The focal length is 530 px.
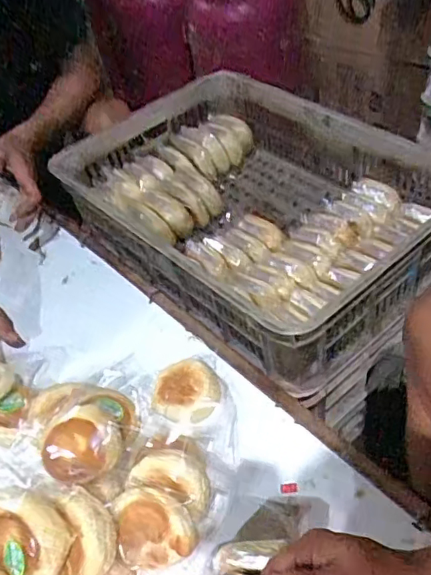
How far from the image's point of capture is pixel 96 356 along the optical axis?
821mm

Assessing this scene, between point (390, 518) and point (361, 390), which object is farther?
point (361, 390)

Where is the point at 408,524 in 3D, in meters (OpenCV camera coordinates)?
(0.215, 0.264, 0.549)

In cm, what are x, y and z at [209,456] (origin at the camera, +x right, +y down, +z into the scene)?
(-0.8, 20.9, 64.2)

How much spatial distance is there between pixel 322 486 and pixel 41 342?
0.504m

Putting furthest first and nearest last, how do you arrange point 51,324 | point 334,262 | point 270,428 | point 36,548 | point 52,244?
point 52,244 > point 51,324 > point 334,262 > point 270,428 > point 36,548

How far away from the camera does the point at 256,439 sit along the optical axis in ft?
2.178

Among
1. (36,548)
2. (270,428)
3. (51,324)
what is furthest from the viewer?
(51,324)

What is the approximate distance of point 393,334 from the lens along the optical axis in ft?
2.630

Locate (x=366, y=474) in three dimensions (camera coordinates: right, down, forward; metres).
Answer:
(0.180, 0.223, 0.598)

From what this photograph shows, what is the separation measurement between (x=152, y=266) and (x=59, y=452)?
0.397 metres

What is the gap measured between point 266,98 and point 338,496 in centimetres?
74.5

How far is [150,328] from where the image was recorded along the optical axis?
835 millimetres

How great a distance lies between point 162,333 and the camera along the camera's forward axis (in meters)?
0.826

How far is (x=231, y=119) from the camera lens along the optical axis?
1.097 meters

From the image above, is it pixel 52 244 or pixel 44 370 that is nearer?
pixel 44 370

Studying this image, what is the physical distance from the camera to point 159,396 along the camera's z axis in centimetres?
71.0

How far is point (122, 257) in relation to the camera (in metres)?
0.974

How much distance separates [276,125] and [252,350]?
0.494m

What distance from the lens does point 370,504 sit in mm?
573

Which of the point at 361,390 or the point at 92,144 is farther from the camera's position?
the point at 92,144

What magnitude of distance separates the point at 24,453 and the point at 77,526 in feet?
0.570

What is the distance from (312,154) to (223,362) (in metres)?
0.458
